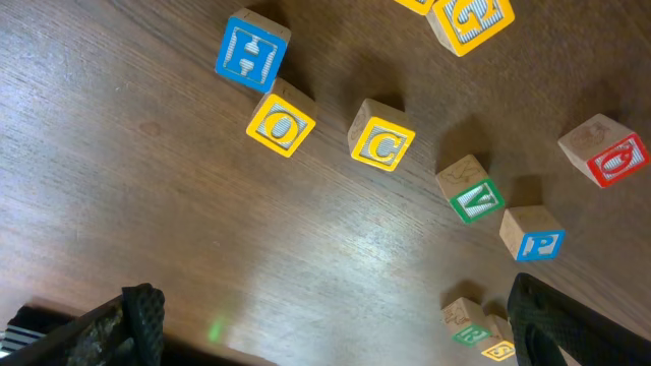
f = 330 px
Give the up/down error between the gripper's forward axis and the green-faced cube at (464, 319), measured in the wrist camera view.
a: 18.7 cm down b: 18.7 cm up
a
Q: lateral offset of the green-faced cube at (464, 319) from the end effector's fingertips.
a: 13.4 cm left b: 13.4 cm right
b
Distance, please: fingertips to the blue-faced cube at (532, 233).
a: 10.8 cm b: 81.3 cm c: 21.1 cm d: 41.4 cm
c
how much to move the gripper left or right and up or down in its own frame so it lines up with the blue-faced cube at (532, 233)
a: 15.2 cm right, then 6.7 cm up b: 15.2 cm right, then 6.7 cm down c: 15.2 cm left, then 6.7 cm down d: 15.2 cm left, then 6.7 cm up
b
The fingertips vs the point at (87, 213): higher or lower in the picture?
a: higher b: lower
b
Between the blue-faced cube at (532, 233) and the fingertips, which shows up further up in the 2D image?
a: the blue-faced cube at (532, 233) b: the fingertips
a
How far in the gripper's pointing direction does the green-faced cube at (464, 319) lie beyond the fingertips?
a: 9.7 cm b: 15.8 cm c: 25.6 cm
b
